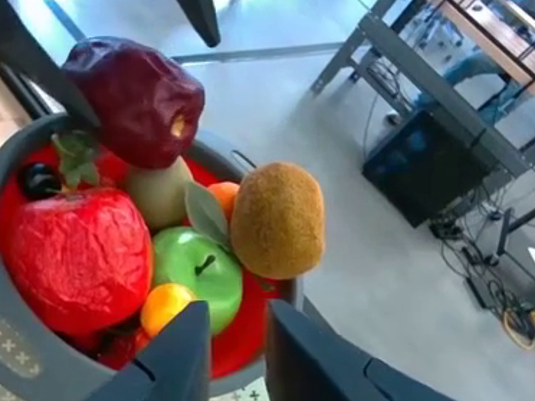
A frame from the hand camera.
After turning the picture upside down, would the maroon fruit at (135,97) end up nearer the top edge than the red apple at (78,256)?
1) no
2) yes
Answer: 1)
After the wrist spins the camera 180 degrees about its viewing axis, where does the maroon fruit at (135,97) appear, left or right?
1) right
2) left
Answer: 1)
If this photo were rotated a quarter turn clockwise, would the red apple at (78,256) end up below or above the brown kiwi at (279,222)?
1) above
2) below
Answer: 1)
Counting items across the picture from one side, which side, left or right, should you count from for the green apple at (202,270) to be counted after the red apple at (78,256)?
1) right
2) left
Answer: 2)
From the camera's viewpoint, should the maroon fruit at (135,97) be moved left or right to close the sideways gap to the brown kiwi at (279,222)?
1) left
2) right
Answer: 2)
